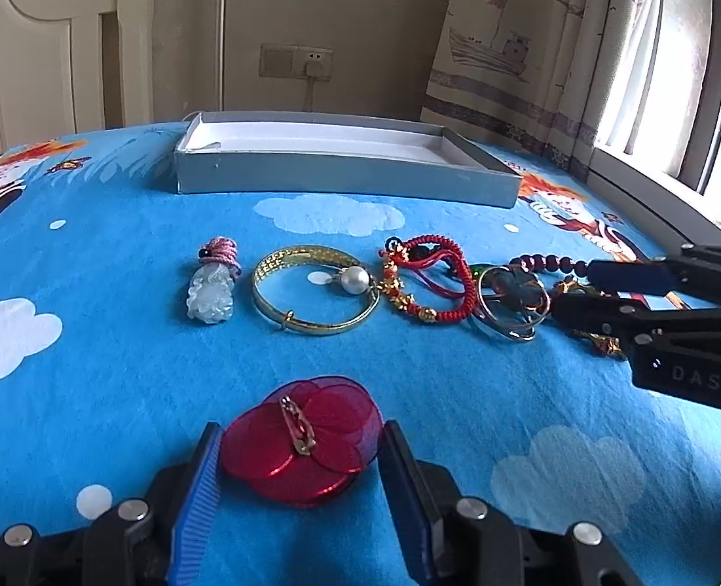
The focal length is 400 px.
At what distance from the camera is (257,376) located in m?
0.150

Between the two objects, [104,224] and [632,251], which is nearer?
[104,224]

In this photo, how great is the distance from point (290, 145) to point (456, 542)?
1.312 feet

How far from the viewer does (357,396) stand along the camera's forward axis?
0.122 meters

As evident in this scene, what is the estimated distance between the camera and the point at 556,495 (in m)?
0.125

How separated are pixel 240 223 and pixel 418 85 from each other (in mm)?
935

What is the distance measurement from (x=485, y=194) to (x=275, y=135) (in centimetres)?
23.4

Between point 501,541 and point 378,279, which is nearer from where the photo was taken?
point 501,541

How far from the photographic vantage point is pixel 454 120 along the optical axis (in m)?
0.744

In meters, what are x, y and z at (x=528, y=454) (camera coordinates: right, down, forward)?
(0.067, 0.060, 0.139)

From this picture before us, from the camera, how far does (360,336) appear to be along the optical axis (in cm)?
17.8

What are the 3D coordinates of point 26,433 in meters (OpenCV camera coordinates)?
(-0.121, 0.049, 0.103)

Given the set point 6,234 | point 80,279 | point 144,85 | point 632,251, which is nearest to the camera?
point 80,279

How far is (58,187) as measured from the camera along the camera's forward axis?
0.272m

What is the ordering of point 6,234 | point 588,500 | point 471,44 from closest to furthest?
point 588,500, point 6,234, point 471,44

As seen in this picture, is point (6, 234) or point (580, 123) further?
point (580, 123)

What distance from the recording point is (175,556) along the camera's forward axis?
0.057 meters

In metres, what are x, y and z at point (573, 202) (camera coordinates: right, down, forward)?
(0.263, -0.114, 0.438)

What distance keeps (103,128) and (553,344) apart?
104.0cm

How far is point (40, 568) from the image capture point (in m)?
0.044

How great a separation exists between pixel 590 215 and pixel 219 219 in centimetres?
40.4

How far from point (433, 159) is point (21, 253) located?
0.405 m

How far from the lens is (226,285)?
0.579 feet
